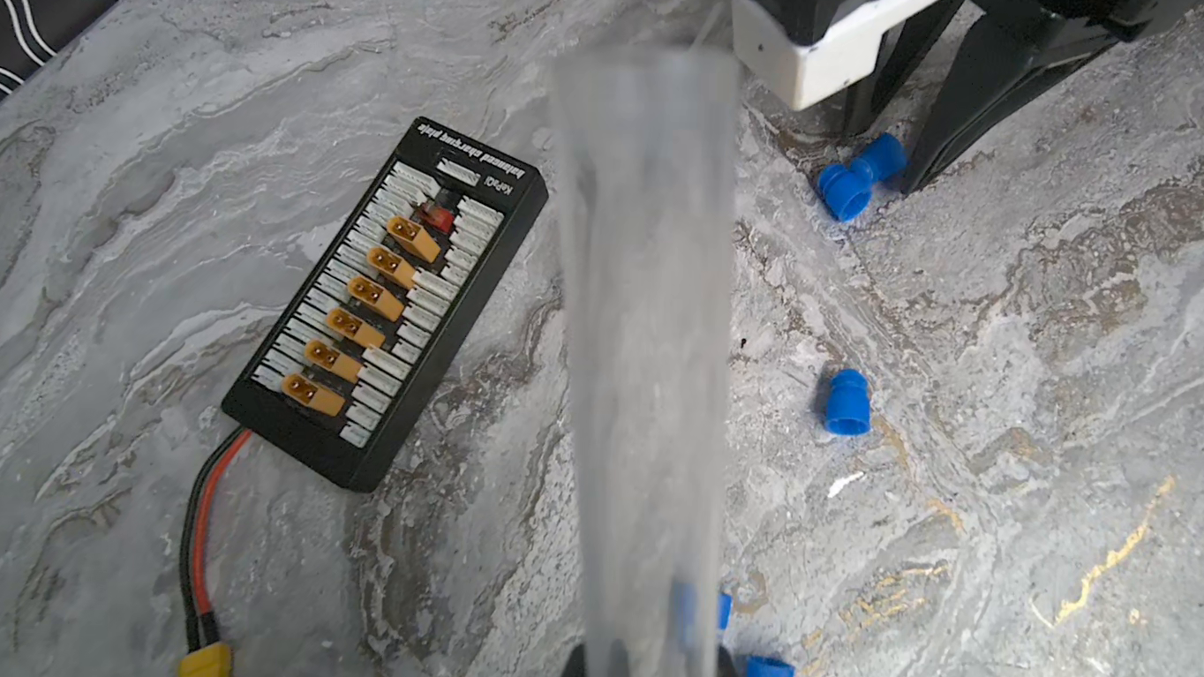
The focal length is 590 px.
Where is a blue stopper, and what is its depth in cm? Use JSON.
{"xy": [846, 408], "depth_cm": 21.9}
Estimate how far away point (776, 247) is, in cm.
25.1
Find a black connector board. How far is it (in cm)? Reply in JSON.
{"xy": [334, 386], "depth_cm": 23.2}
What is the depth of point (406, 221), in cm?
24.3
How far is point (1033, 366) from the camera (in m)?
0.226
